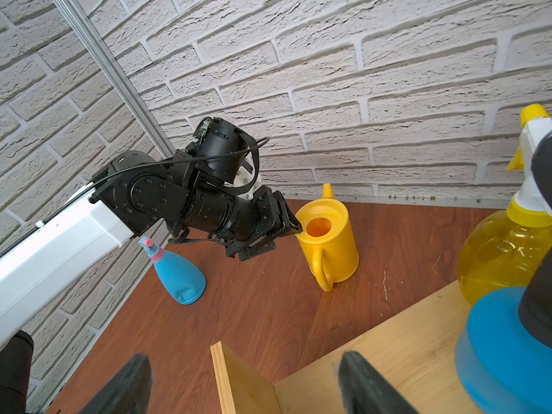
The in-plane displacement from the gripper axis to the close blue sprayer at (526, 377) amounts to 196mm to the right and 84mm down.
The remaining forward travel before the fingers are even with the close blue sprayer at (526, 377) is 54mm.
